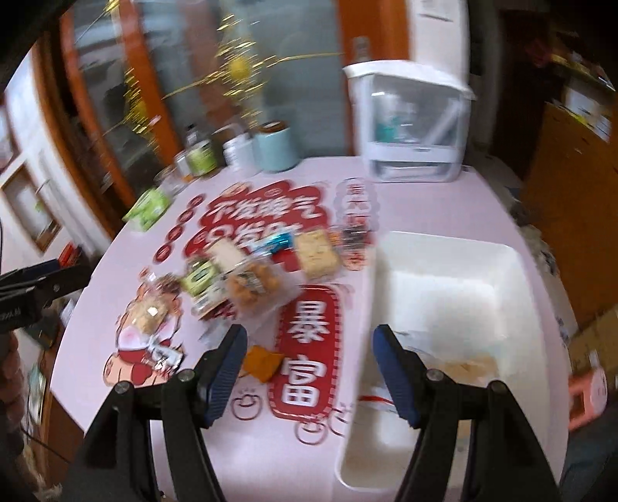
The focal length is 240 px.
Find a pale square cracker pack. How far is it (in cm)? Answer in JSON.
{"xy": [317, 253], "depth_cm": 38.6}
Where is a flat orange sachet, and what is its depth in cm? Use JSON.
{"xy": [261, 361], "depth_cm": 28.9}
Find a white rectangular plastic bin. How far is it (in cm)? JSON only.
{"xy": [502, 270], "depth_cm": 28.9}
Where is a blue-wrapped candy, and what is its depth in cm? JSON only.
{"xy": [276, 243], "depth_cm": 42.8}
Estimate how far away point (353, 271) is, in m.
0.389
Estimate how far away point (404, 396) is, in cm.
7.1
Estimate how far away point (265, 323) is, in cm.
34.7
